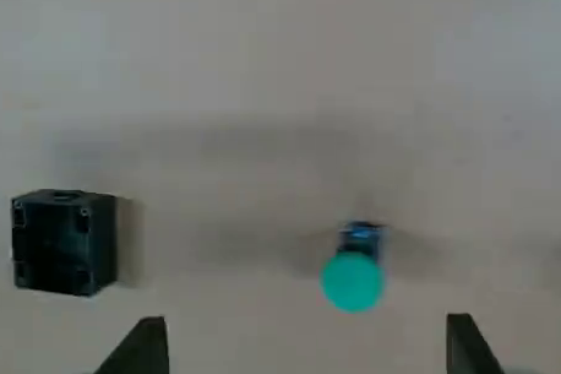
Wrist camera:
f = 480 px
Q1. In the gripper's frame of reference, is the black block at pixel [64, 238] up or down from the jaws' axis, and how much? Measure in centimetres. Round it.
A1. 4 centimeters down

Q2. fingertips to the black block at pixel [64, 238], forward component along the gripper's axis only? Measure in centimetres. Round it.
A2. Roughly 21 centimeters

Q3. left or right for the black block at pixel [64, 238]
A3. Left

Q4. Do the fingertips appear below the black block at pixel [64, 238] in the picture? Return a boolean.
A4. True

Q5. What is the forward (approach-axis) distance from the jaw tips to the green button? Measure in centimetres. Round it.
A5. Roughly 13 centimeters

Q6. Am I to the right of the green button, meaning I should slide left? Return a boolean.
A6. False

